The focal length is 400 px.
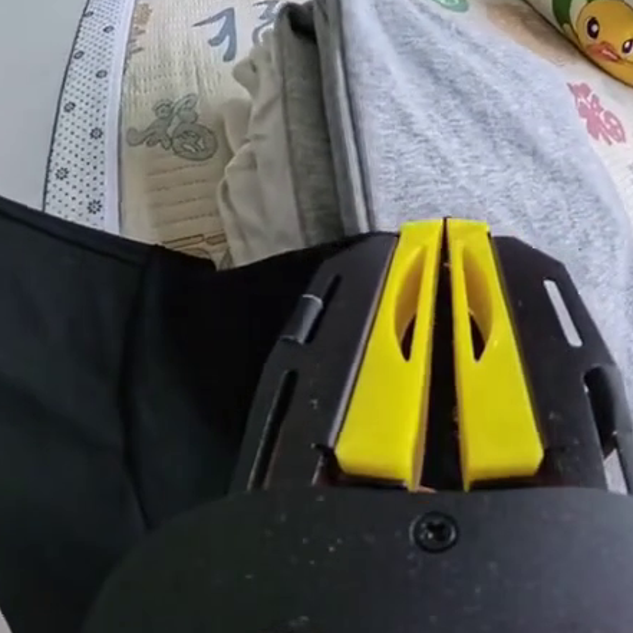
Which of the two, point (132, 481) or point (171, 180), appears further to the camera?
point (171, 180)

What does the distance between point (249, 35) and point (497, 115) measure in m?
0.26

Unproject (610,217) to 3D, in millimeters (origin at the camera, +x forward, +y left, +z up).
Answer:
(238, -217, 66)

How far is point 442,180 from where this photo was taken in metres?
0.20

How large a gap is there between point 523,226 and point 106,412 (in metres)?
0.26

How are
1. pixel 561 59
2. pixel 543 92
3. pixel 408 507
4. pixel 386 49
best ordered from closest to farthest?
1. pixel 408 507
2. pixel 386 49
3. pixel 543 92
4. pixel 561 59

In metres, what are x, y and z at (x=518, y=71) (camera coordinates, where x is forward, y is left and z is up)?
(0.249, -0.154, 0.193)

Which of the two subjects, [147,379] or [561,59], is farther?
[561,59]

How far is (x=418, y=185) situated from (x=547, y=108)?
0.16 meters

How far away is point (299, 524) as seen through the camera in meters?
0.06

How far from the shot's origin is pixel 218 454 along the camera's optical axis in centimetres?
22.8

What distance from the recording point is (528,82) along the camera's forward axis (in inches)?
9.77

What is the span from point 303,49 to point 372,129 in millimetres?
84

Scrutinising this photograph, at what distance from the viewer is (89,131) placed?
10.73 inches

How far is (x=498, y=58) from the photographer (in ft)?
0.80

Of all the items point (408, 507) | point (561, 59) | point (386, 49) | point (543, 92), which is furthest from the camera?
point (561, 59)

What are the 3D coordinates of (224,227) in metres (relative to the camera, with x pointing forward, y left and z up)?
(0.276, 0.065, 0.058)

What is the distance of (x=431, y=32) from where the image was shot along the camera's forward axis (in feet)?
0.69

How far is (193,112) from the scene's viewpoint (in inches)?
11.65

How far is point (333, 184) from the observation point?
0.688 ft

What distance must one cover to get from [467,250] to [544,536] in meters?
0.07

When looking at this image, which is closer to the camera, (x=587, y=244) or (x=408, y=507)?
(x=408, y=507)

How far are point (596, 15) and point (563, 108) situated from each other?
0.42 m
